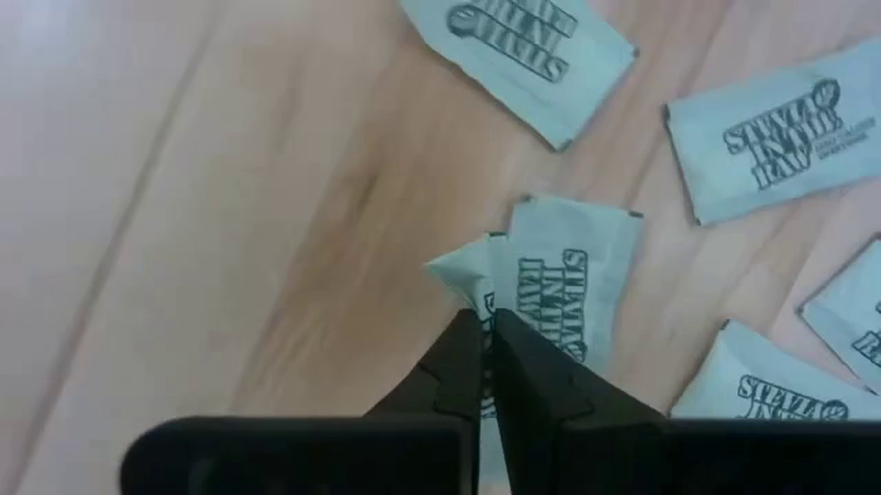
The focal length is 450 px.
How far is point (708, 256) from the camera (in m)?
0.125
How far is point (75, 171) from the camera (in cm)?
11.6
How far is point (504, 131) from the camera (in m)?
0.119
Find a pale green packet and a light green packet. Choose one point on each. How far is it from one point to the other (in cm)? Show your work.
Pale green packet: at (775, 135), depth ≈ 12.1 cm
Light green packet: at (753, 384), depth ≈ 12.9 cm
Gap across the image ≈ 7.1 cm
Depth gap = 12.9 − 12.1 = 0.8 cm
Distance = √(gap across the image² + depth gap²) = √(7.1² + 0.8²) = 7.1 cm
